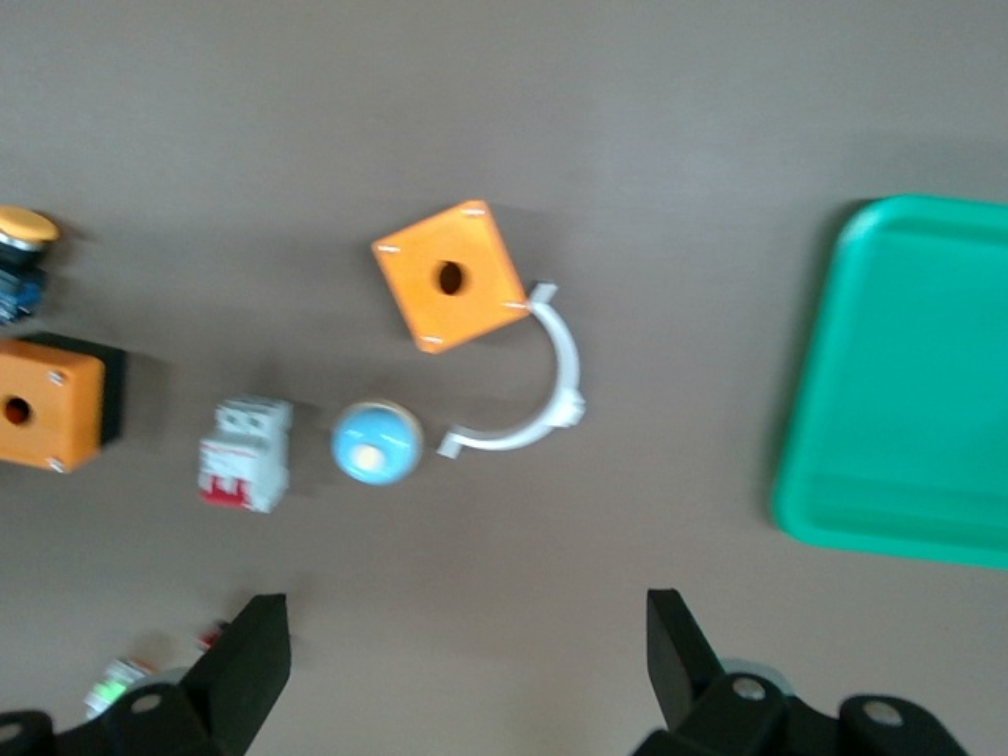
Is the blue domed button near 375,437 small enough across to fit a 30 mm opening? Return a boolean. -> false
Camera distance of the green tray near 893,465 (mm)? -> approximately 482 mm
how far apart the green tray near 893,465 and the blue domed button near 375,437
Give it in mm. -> approximately 407 mm
